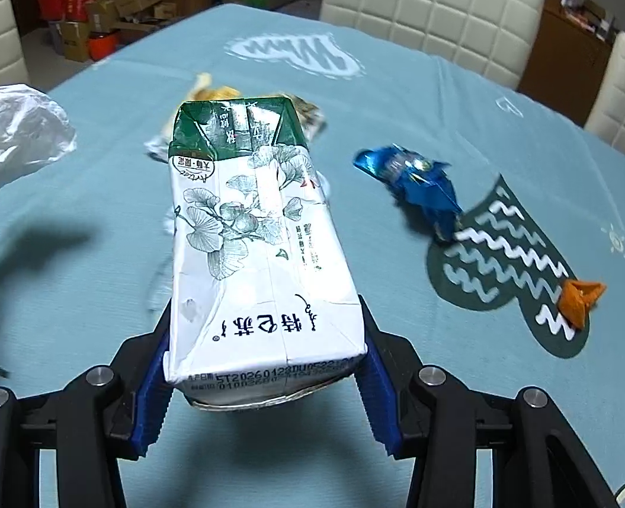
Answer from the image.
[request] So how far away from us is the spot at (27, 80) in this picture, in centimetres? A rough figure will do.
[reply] It's about 48 centimetres away.
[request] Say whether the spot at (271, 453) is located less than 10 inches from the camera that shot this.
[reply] Yes
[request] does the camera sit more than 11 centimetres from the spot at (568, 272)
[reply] Yes
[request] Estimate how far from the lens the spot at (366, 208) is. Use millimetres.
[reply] It's 243 millimetres away.
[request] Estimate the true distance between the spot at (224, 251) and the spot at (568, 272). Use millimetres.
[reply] Close to 274 millimetres.
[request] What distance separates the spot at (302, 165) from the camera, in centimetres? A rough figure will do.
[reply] Looks like 12 centimetres.
